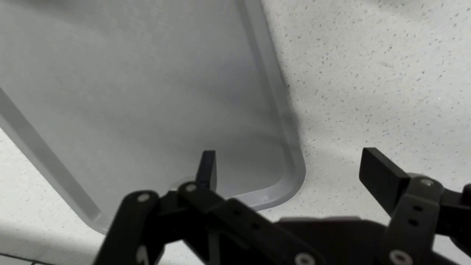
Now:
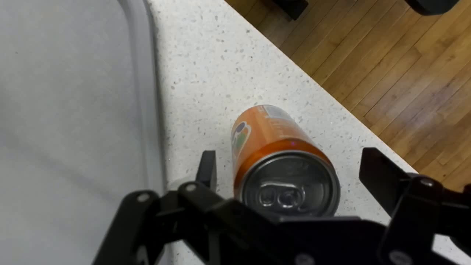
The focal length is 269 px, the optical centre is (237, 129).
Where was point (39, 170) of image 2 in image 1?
[147, 33]
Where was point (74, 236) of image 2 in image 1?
[194, 92]
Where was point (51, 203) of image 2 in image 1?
[166, 64]
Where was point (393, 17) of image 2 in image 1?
out of view
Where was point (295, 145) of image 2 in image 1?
out of view
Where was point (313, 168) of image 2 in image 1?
out of view
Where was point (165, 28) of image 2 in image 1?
out of view
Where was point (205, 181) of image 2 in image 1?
on the gripper
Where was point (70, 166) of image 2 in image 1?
[170, 20]
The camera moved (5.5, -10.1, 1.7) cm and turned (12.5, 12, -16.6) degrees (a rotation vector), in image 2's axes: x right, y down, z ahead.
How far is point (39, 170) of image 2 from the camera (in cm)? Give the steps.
Match in image 1: (147, 33)
Lens distortion: small
With the camera's turn undone = (147, 33) rotated by (-12.5, -12, 16.6) degrees = (112, 60)
Disparity in y = 60 − 170 = -110 px
Pixels from centre = 60 − 129 = -69 px
Depth = (focal length × move down − pixels from centre × move ahead) / disparity = (269 × (-10.1) − (-69) × 1.7) / (-110) = (-2716.9 − (-117.3)) / (-110) = -2599.6 / (-110) = 23.6 cm
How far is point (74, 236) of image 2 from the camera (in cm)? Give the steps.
Match in image 1: (194, 92)
Lens distortion: small
With the camera's turn undone = (194, 92) rotated by (-12.5, -12, 16.6) degrees = (139, 130)
Disparity in y = 130 − 236 = -106 px
Pixels from centre = 130 − 129 = 1 px
Depth = (focal length × move down − pixels from centre × move ahead) / disparity = (269 × (-10.1) − 1 × 1.7) / (-106) = (-2716.9 − 1.7) / (-106) = -2718.6 / (-106) = 25.6 cm
